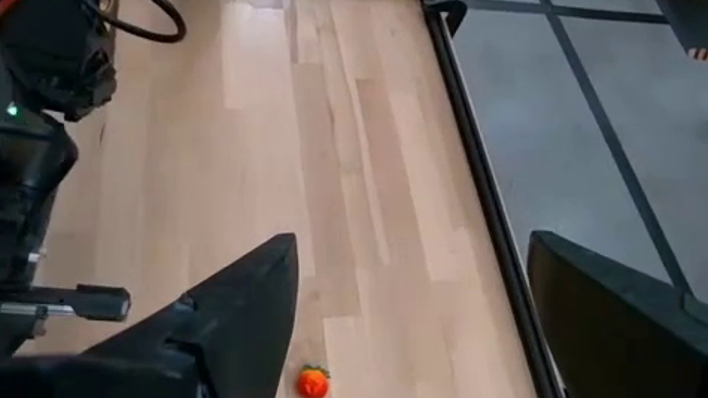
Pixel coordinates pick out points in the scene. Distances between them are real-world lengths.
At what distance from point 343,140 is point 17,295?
431 mm

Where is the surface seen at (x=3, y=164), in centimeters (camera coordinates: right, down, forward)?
(-21.2, -2.1, 29.2)

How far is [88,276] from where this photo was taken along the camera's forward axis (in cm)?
51.0

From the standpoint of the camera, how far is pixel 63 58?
0.339 m

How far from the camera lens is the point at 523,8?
2.331 meters

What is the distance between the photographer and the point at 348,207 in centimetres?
62.1

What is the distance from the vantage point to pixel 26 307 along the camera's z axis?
302 millimetres

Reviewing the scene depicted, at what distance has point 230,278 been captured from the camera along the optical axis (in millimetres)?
82

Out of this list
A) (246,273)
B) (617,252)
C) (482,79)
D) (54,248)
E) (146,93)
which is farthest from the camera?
(482,79)

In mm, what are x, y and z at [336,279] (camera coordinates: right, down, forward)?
(-21, 94, 576)

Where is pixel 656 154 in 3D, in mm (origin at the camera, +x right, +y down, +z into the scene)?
(1343, -198, 2104)

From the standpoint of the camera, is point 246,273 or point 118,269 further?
point 118,269

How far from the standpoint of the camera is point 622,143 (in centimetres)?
207.6

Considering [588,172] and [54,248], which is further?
[588,172]

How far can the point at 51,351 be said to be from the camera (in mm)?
473

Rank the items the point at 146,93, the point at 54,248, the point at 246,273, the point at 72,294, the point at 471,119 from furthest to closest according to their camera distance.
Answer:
the point at 471,119, the point at 146,93, the point at 54,248, the point at 72,294, the point at 246,273

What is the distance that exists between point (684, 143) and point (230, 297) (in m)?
2.626

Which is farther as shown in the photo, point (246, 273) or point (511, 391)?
point (511, 391)

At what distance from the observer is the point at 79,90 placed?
34.0 centimetres

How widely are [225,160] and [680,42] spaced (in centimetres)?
283.7

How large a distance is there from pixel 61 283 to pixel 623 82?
8.091 feet

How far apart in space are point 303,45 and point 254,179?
0.791 feet

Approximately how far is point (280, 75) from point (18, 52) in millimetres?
381
